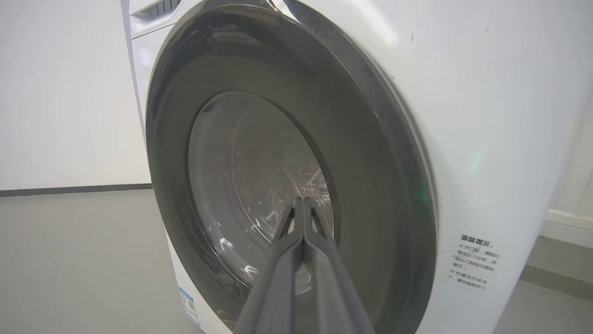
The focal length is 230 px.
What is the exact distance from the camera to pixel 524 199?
140mm

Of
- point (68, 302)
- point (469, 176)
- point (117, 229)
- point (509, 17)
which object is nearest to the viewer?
point (509, 17)

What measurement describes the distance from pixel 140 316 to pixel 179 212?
0.46 metres

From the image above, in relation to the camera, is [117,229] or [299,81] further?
[117,229]

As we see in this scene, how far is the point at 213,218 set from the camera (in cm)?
40.0

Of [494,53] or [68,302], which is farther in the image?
[68,302]

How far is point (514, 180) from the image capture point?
0.14 m

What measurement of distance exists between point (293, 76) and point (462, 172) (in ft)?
0.47

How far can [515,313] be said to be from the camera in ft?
2.18

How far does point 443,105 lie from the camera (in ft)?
0.51

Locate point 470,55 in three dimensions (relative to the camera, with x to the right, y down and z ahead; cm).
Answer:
(10.9, -6.7, 13.9)

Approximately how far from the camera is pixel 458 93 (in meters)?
0.15

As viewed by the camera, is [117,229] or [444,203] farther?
[117,229]

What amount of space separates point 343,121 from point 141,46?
0.37m

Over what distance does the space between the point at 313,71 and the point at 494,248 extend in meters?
0.18

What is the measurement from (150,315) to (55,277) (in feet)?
1.34

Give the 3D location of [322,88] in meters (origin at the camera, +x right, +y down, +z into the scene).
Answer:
(0.019, -0.054, 0.164)

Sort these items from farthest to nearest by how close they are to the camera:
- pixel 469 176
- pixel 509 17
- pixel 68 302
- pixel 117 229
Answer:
pixel 117 229
pixel 68 302
pixel 469 176
pixel 509 17

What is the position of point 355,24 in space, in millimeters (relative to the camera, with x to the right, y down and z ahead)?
(46, -106, 172)

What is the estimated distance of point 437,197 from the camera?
17.0 cm

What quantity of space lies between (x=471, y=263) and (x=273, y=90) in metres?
0.21

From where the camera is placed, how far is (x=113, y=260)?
80.7 cm

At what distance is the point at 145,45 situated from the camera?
0.34m
